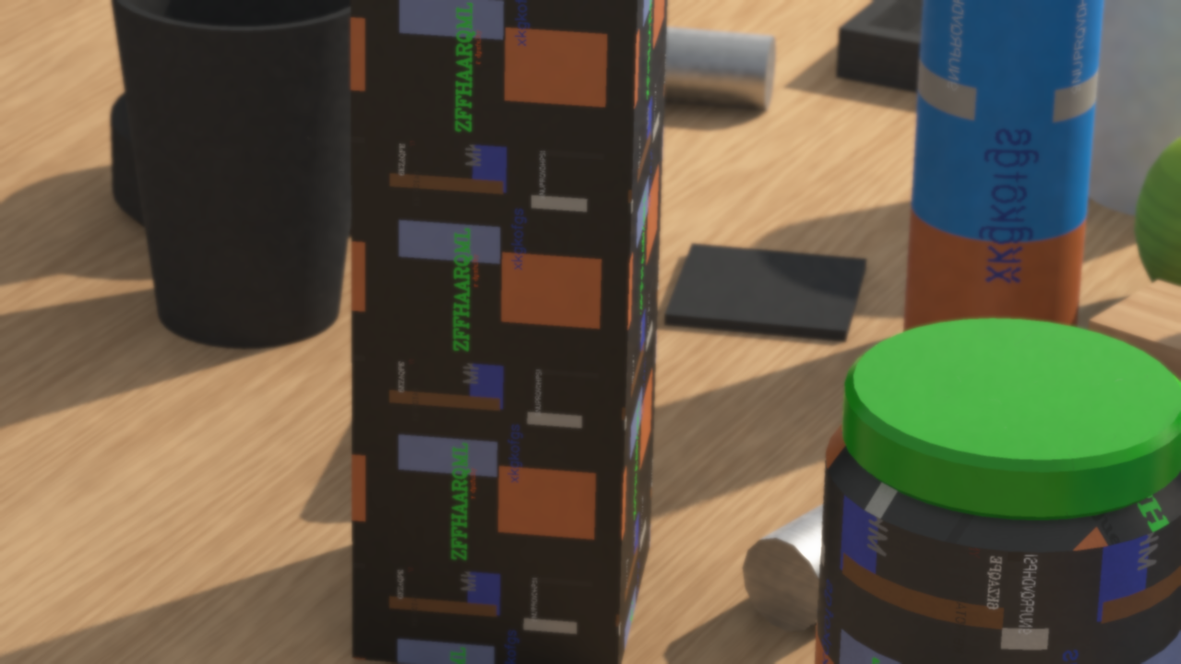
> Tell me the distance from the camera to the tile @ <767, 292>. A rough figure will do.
approx. 1.3 m
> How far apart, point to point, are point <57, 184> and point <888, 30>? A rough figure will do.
approx. 0.3 m
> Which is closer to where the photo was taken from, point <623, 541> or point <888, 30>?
point <623, 541>
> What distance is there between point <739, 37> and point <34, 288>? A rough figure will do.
approx. 0.3 m
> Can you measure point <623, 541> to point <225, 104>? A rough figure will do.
approx. 0.2 m
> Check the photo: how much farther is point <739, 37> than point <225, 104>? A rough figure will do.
approx. 0.2 m
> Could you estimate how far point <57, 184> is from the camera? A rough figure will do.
approx. 1.3 m
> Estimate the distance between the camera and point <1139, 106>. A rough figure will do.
approx. 1.3 m
